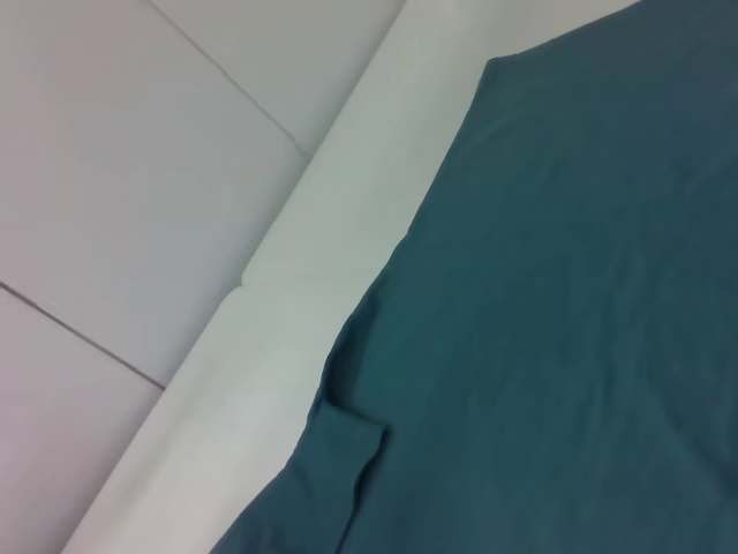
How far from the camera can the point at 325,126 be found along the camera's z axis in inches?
40.75

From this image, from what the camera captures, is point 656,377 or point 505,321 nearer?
point 656,377

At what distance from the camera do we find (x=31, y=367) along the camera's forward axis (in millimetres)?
809

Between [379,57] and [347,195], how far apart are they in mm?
331

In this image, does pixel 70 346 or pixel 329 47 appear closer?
pixel 70 346

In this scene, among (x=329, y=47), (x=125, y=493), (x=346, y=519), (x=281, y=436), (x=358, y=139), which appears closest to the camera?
(x=346, y=519)

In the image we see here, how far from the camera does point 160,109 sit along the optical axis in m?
0.894

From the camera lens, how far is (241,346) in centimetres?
79.2

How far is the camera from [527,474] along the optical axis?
1.318ft

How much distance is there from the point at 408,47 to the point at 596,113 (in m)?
0.486

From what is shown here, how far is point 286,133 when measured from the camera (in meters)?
1.000

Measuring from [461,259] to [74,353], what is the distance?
0.512m

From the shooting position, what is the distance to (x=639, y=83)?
55.6 cm

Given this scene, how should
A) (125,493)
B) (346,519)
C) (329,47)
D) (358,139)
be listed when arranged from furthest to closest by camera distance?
1. (329,47)
2. (358,139)
3. (125,493)
4. (346,519)

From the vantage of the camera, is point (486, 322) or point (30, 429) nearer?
point (486, 322)

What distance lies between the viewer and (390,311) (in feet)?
1.977

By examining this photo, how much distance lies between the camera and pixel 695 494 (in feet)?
1.078

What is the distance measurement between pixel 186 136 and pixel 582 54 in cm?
51.2

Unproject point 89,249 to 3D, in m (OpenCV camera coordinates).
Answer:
(-0.344, -0.036, 0.844)

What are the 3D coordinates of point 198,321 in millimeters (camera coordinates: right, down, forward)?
(-233, 55, 920)

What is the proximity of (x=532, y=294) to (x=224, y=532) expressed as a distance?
13.03 inches

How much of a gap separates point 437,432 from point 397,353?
3.92 inches

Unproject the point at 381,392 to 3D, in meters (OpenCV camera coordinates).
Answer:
(0.004, 0.088, 0.542)
